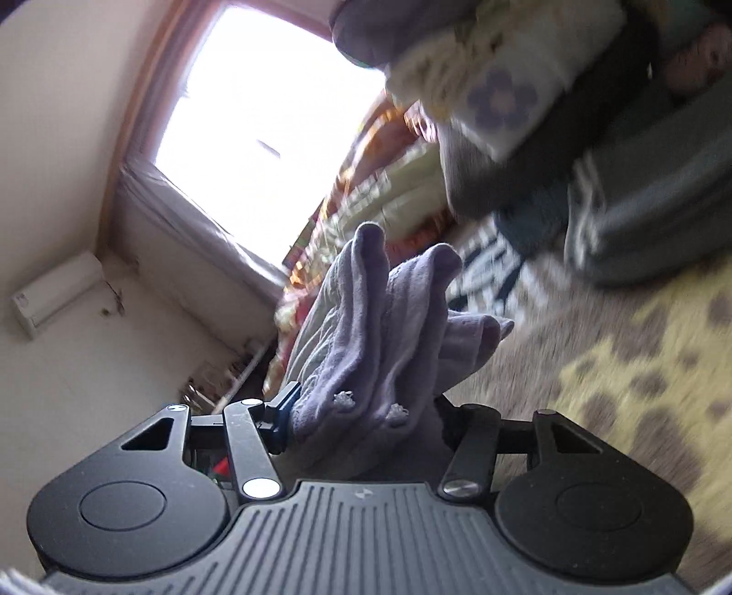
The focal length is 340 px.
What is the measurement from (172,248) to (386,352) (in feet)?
8.200

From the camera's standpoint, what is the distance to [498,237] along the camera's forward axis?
0.387 m

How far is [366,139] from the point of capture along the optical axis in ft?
2.831

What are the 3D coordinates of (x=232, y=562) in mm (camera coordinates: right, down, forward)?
(-18, 37, 37)

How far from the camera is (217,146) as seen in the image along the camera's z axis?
5.876ft

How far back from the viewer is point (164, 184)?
6.075 feet

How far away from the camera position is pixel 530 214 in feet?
0.874

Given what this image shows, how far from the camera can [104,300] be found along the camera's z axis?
2025 millimetres

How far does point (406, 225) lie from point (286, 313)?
716 mm

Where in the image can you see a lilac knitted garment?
(380, 330)

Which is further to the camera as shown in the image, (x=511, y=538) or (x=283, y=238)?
(x=283, y=238)

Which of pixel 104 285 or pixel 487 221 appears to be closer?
pixel 487 221

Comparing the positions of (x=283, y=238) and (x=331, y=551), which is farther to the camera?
(x=283, y=238)

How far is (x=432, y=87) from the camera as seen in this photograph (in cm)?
23.5

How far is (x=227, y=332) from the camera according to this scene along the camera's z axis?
7.908 ft

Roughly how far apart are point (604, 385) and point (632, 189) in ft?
0.348

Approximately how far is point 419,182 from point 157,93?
206.9 cm

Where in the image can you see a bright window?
(266, 124)

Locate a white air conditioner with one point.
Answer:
(57, 293)

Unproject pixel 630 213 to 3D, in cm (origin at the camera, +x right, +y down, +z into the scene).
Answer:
(13.9, -4.9, 12.9)
